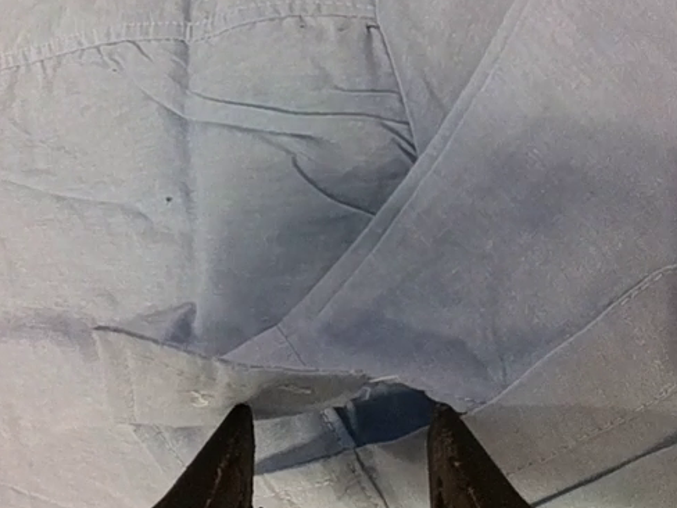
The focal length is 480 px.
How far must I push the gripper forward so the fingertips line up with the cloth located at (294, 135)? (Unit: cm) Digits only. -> 6.8
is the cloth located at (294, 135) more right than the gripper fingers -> No.
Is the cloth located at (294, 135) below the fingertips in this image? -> No.
